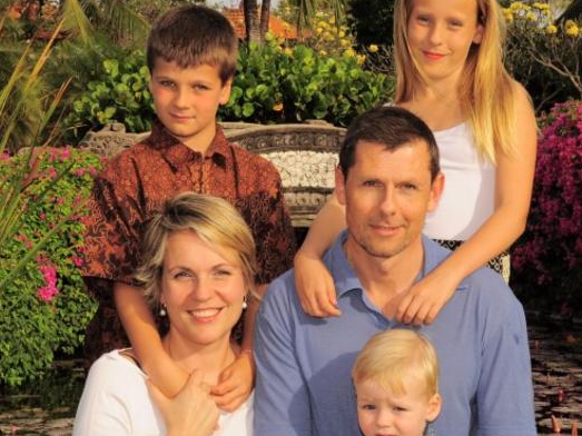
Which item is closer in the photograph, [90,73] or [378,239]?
[378,239]

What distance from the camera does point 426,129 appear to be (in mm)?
3334

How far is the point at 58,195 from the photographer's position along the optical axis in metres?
9.03

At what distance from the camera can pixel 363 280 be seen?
3.41m

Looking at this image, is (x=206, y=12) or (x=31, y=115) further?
(x=31, y=115)

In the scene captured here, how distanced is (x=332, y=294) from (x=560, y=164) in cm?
926

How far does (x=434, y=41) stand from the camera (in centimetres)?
417

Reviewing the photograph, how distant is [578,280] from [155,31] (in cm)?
915

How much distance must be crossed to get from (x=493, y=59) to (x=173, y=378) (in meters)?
1.74

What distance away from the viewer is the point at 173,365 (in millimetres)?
3350

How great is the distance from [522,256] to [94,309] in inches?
212

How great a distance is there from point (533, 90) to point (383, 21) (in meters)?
9.93

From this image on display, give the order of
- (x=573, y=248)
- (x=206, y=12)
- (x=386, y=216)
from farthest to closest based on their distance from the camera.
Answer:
(x=573, y=248) > (x=206, y=12) > (x=386, y=216)

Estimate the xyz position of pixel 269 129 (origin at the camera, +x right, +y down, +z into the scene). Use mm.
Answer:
(-204, -853, 11751)

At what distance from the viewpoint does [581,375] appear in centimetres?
959

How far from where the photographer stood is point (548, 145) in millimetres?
12475

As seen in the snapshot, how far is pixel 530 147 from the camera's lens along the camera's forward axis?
423 centimetres

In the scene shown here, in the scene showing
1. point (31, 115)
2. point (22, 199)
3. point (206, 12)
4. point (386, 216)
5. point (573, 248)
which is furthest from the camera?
point (31, 115)

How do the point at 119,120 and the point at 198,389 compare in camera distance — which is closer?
the point at 198,389

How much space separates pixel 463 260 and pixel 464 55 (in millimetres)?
1099

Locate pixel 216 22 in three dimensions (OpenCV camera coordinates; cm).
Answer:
(-24, -62, 390)

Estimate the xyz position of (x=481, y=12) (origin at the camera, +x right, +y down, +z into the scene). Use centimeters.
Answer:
(67, -73, 431)

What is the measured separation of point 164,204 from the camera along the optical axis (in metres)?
3.40
